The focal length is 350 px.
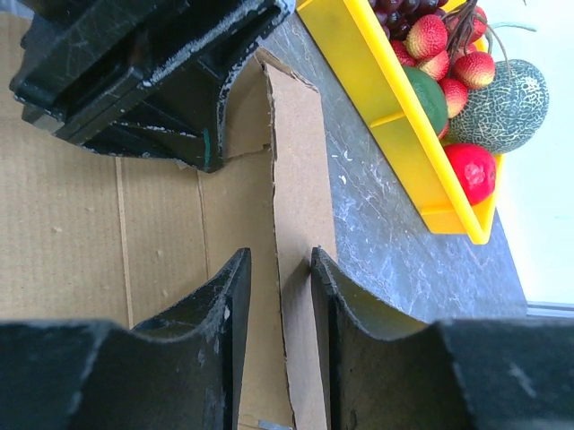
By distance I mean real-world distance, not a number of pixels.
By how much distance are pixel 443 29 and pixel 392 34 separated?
49 mm

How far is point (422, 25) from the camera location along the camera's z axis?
0.322 meters

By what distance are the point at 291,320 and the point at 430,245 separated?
0.337 metres

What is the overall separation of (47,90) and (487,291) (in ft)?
1.994

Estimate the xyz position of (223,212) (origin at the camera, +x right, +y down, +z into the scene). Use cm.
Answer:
(-3.5, -0.2, 20.0)

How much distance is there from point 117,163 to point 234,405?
0.454ft

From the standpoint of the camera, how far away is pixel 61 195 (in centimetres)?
17.0

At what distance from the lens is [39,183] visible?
0.539 ft

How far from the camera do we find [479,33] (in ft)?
1.268

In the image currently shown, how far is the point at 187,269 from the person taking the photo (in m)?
0.210

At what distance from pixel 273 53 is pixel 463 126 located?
10.27 inches

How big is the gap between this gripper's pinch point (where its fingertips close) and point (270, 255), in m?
0.020

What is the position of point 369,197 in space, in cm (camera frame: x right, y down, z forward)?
(8.4, -1.8, 35.0)

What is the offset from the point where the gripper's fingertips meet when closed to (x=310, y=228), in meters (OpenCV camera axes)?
(0.014, -0.012, 0.007)

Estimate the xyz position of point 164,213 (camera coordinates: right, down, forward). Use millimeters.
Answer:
(-70, -1, 204)

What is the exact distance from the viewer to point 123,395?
0.042 m

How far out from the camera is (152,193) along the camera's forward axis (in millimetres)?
200

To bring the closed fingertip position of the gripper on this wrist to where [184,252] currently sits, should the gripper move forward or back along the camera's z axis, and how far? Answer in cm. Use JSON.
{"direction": "forward", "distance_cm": 6.0}

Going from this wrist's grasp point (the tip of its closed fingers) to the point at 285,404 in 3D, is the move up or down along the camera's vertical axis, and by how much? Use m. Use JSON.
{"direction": "down", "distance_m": 0.060}

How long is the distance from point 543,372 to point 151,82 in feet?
0.381

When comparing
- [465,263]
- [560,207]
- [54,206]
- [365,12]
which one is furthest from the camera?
[560,207]

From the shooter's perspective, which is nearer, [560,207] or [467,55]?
[467,55]

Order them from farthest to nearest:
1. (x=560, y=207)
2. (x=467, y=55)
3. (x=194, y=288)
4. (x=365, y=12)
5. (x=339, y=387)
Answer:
(x=560, y=207) → (x=467, y=55) → (x=365, y=12) → (x=194, y=288) → (x=339, y=387)

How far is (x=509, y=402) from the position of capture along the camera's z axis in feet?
0.099

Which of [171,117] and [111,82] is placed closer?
[111,82]

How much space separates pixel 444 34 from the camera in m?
0.326

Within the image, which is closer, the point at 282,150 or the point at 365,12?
the point at 282,150
